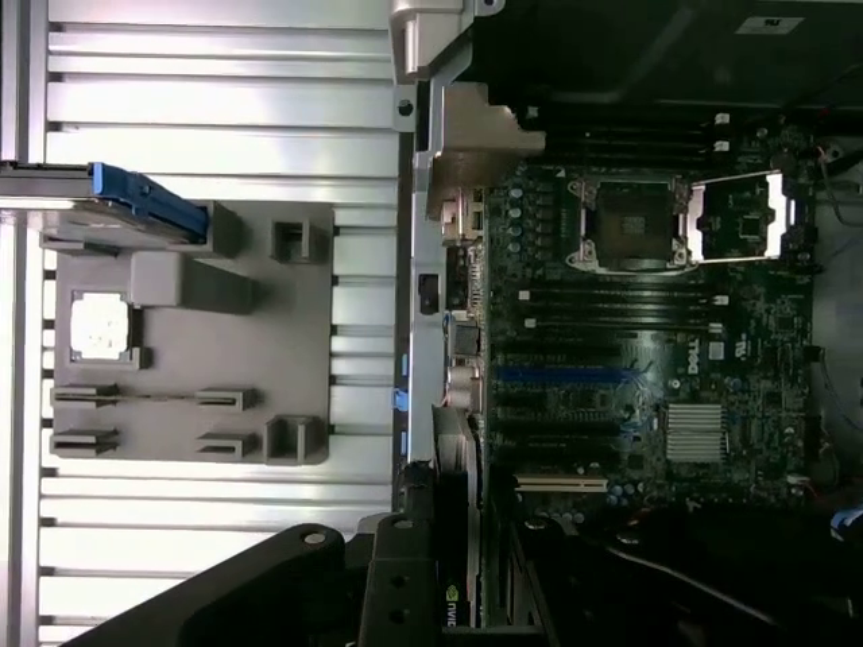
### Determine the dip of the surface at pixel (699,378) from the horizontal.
approximately 3°

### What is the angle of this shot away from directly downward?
approximately 1°

